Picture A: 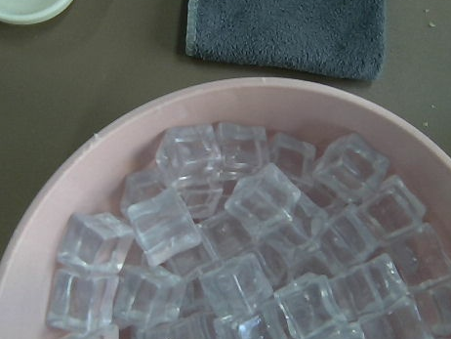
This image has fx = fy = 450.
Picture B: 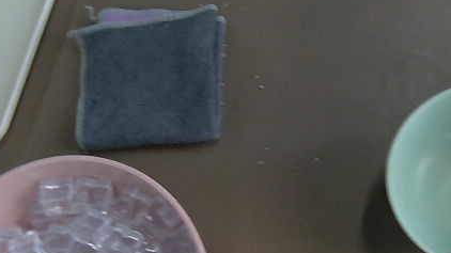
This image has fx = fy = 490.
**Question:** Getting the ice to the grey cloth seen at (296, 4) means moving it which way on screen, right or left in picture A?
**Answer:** right

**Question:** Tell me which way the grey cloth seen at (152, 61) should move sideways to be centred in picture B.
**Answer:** right

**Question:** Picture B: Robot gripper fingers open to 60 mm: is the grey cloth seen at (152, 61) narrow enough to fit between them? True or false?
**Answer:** False

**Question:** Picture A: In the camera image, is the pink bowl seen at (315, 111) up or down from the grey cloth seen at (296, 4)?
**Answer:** down

